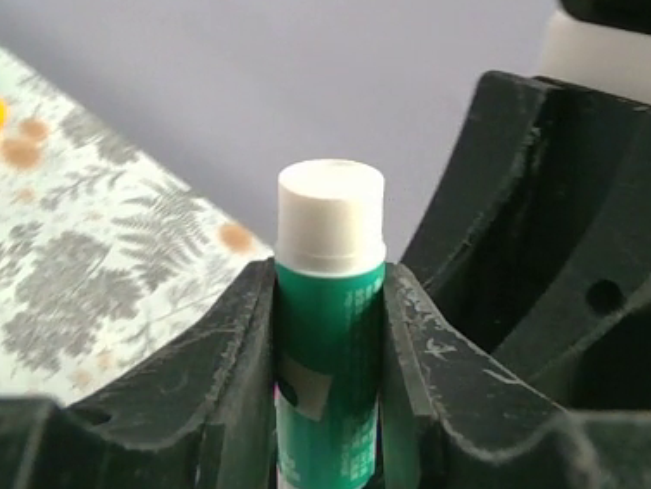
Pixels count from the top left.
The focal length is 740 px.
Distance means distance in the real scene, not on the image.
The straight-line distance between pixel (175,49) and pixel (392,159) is 26.1 cm.
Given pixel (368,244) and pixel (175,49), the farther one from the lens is pixel (175,49).
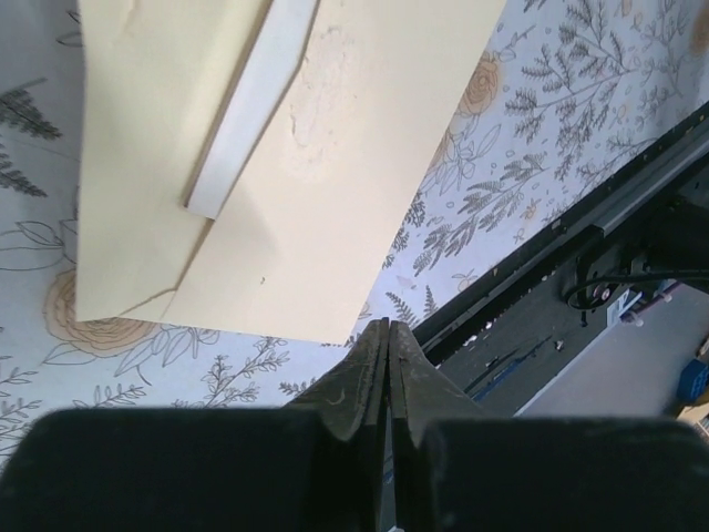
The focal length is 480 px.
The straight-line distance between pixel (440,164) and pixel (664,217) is 24.2 cm.
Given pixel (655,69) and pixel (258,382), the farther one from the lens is pixel (655,69).
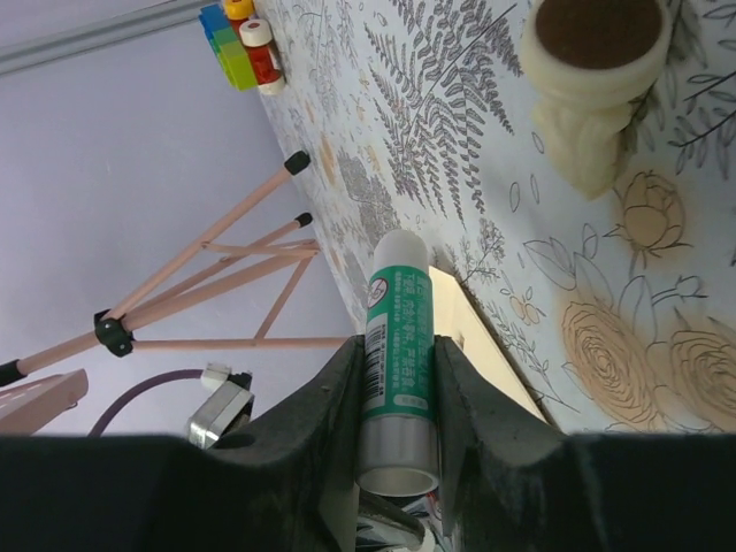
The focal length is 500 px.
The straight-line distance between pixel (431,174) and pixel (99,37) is 82.4 cm.
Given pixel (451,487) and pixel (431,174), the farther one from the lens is pixel (431,174).
